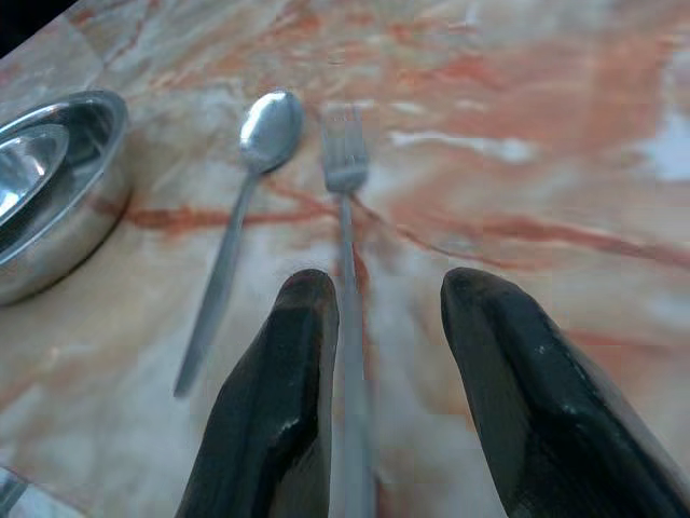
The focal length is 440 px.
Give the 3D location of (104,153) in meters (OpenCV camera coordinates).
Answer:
(-0.132, -0.057, 0.235)

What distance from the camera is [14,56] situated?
62.2 cm

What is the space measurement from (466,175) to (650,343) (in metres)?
0.099

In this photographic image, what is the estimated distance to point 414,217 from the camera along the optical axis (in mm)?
190

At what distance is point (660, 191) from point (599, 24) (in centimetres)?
13.4

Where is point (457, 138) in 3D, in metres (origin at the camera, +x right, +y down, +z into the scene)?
(0.055, -0.059, 0.214)

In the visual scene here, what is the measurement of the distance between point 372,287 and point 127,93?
13.75 inches

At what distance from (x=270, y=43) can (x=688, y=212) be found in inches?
13.04

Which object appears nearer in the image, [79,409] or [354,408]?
[354,408]

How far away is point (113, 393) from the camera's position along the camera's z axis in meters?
0.180

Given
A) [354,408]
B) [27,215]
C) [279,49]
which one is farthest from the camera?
[279,49]

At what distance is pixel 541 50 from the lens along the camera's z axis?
240 mm

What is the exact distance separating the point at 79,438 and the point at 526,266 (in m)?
0.184

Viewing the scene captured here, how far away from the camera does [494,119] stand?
21.5cm

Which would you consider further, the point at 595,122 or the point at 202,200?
the point at 202,200

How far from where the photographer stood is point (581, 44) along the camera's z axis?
0.231 metres

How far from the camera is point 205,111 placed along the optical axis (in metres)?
0.323

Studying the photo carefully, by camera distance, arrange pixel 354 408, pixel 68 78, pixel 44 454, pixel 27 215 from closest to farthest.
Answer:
1. pixel 354 408
2. pixel 44 454
3. pixel 27 215
4. pixel 68 78

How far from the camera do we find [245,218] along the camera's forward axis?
0.227 metres

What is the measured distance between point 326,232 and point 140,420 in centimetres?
10.8

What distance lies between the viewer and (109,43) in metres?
0.528

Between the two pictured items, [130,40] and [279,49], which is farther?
[130,40]

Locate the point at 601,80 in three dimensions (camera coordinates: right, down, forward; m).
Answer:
(0.123, -0.086, 0.208)
